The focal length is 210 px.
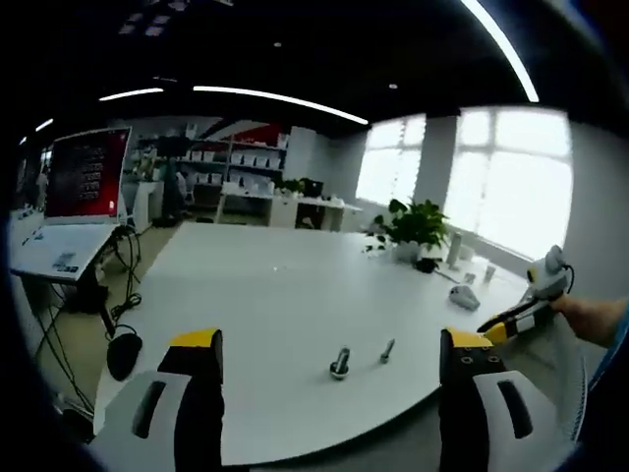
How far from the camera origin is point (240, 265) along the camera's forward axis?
0.685 metres

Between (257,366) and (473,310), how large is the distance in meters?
0.768

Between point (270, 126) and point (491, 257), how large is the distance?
5838 mm

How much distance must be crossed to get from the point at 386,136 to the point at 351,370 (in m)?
4.322

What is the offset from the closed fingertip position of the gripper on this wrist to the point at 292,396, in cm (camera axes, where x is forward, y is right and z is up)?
(14.1, -5.5, -20.6)

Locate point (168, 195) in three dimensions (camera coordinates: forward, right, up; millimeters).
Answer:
(3026, -3014, 836)

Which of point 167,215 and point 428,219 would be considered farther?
point 167,215

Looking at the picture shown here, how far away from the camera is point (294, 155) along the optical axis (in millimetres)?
5323

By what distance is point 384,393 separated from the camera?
291 mm

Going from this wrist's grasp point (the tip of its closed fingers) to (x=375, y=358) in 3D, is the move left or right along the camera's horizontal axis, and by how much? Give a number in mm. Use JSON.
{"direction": "right", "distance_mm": 105}

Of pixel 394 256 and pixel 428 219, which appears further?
pixel 394 256

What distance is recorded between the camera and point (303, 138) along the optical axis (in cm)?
531.0

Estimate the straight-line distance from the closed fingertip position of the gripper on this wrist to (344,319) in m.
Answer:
0.423

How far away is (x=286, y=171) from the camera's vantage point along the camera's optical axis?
17.519 ft

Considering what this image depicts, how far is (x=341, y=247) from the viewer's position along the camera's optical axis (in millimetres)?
1154

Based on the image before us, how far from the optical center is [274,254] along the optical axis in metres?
0.857

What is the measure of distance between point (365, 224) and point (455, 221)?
6.650 ft

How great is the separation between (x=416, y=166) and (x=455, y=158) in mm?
811

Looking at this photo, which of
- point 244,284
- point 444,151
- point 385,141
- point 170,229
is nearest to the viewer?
point 244,284

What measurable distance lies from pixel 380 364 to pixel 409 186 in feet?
10.966

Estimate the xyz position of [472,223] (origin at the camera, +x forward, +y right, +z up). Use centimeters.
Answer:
(216.2, 181.8, 19.8)

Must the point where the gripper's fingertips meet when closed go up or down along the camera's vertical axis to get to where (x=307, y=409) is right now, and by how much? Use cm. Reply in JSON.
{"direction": "down", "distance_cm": 21.6}

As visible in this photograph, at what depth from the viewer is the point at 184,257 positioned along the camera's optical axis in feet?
2.079

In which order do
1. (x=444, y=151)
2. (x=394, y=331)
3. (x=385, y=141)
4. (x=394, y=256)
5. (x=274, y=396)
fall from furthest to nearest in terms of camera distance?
(x=385, y=141), (x=444, y=151), (x=394, y=256), (x=394, y=331), (x=274, y=396)

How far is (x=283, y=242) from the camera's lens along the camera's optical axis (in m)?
1.038

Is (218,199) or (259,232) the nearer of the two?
(259,232)

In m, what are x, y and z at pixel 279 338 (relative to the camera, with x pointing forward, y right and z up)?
(0.399, -0.102, -0.211)
